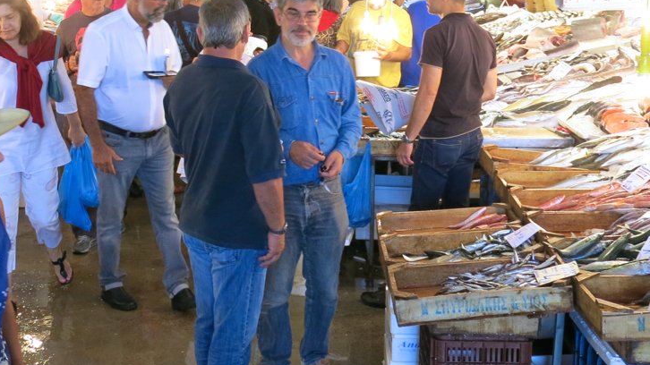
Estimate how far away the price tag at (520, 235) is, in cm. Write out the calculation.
Opposite edges: (508, 243), (537, 224)
Actual size ≈ 15.4 cm
Size in pixels = √((537 − 508)² + (243 − 224)²) = 35 px
Focal length ≈ 870 px
Depth = focal length × actual size / size in pixels = 870 × 15.4 / 35 = 382.8 cm
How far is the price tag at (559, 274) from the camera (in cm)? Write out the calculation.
Opposite edges: (535, 278), (578, 267)
Actual size ≈ 17.2 cm
Size in pixels = √((578 − 535)² + (278 − 267)²) = 44 px
Depth = focal length × actual size / size in pixels = 870 × 17.2 / 44 = 340.1 cm
